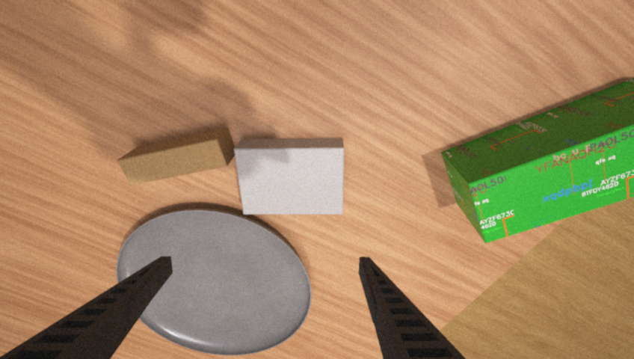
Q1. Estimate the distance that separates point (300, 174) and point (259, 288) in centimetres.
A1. 15.7 cm

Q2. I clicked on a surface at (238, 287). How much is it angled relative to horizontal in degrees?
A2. 0 degrees

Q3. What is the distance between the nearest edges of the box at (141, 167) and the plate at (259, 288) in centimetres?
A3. 3.8 cm

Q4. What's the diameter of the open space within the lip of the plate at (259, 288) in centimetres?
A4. 20.0 cm

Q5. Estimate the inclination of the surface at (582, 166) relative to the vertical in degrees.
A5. 90 degrees

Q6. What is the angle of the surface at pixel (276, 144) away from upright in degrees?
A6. 1 degree

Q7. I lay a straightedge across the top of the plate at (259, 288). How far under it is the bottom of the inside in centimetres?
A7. 1.3 cm

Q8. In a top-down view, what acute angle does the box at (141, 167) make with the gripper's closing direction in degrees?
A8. 14 degrees

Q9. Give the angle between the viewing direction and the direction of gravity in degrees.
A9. 26 degrees

